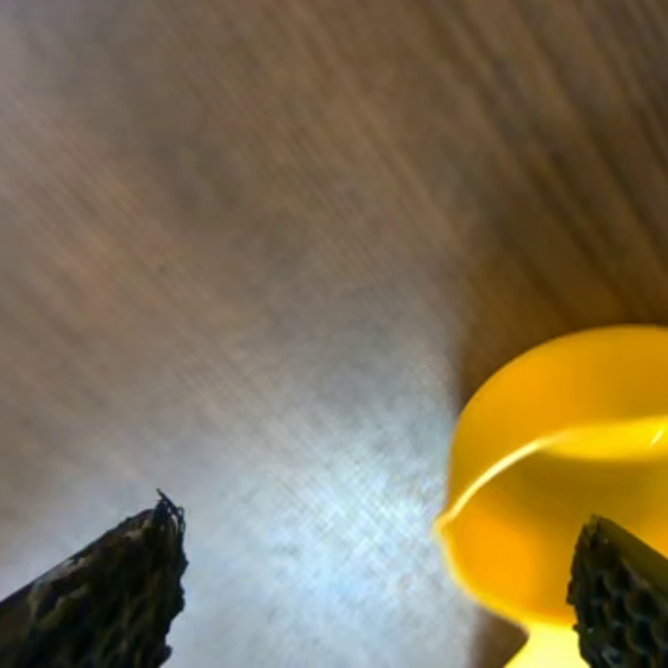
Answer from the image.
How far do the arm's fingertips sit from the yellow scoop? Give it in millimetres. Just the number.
57
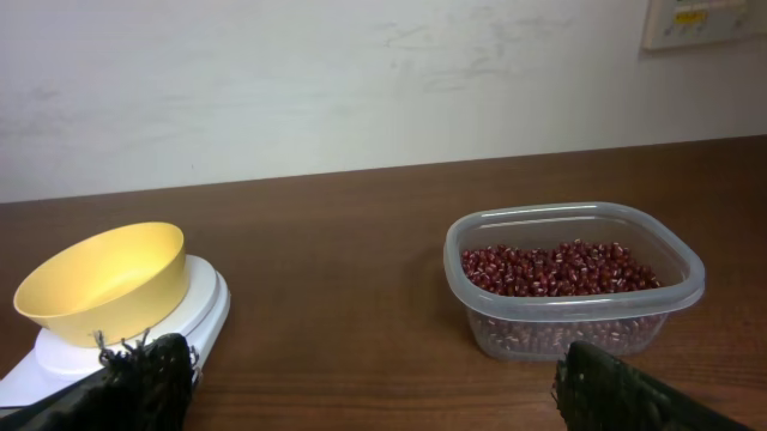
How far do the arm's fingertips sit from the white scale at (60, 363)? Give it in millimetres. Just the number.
316
